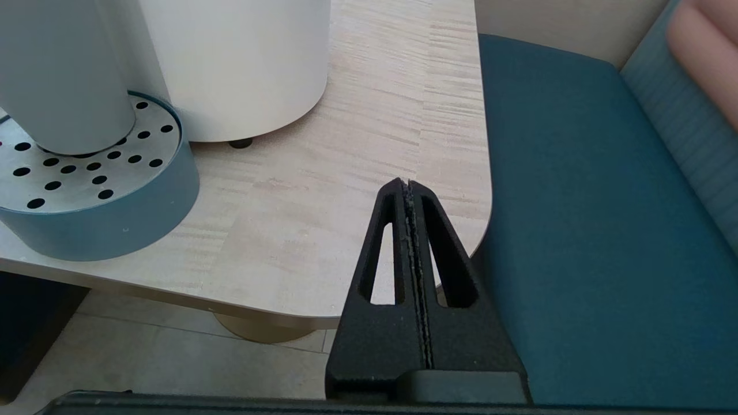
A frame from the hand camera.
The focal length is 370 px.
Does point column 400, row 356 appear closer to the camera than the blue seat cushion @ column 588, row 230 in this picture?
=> Yes
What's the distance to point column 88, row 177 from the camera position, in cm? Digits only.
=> 22.9
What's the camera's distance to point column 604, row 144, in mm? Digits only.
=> 879
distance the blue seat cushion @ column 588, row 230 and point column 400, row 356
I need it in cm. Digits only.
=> 75.6
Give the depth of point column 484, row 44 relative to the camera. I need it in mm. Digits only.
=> 1145
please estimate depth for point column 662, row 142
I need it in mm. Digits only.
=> 905
